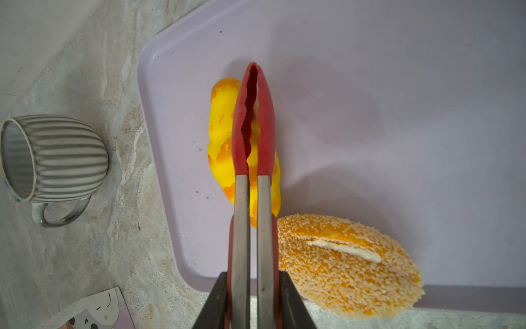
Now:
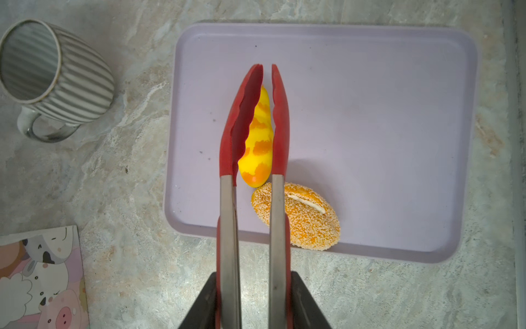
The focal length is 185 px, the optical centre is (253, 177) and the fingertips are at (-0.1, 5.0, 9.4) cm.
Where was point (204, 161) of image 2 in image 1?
[203, 200]
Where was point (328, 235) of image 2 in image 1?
[396, 299]
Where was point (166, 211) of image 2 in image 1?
[179, 266]
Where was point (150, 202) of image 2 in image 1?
[167, 257]
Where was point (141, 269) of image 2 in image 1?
[178, 326]
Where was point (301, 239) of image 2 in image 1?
[347, 313]
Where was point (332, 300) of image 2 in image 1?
out of view
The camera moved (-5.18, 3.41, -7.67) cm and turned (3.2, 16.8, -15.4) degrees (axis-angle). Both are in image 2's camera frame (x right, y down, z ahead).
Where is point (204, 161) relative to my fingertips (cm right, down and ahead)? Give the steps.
Same point in image 1: (203, 200)
Lens distortion: small
Corrected for the turn = (203, 200) rotated by (-3.2, -16.8, 15.4) degrees = (131, 190)
Parallax in x = 131 - 204 = -73 px
Pixels from centre = 131 - 253 = -122 px
Depth = (focal length × move right - pixels from centre × move ahead) / parallax = (185 × (-5.18) - (-122) × (-7.67)) / (-73) = (-958.3 - 935.74) / (-73) = -1894.04 / (-73) = 25.9 cm
Right of the camera ≈ -6.8 cm
Down from the camera ≈ -2.1 cm
From the fingertips = (right, down, depth) - fingertips = (-6.8, -2.1, 25.9) - (-0.1, 5.0, 9.4) = (-6.7, -7.1, 16.5) cm
Between the fingers? no
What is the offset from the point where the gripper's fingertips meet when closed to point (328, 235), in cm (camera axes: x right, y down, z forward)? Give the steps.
Same point in image 1: (396, 299)
Lens distortion: small
Corrected for the turn = (396, 299) rotated by (-3.2, -16.8, 15.4) degrees = (295, 320)
Parallax in y = 320 - 235 = 85 px
Pixels from centre = 320 - 177 = 143 px
Depth = (focal length × move down - pixels from centre × move ahead) / parallax = (185 × 3.41 - 143 × (-7.67)) / 85 = (630.85 - (-1096.81)) / 85 = 1727.66 / 85 = 20.3 cm
Right of the camera ≈ 8.3 cm
Down from the camera ≈ 6.0 cm
From the fingertips = (right, down, depth) - fingertips = (8.3, 6.0, 20.3) - (-0.1, 5.0, 9.4) = (8.4, 1.0, 10.9) cm
Between the fingers? no
